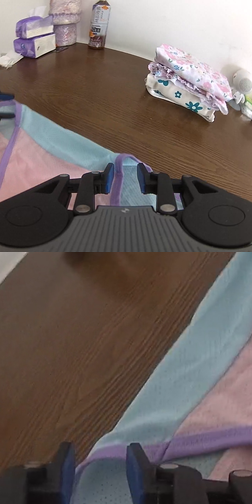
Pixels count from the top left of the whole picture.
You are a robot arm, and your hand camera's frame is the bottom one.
Estimate the distance that separates the spot at (76,461) and the brown table at pixel (77,325).
5.4 inches.
The brown table at pixel (77,325) or the spot at (176,472), which one's closer?
The spot at (176,472).
please estimate depth for the spot at (171,282)
10.3 inches.
Compute the depth of the spot at (76,461) in camera coordinates.
8.3 inches.
Tell me the distance from the viewpoint to the spot at (14,403).
11.3 inches.
Give me the range from the camera to the spot at (149,420).
7.4 inches.
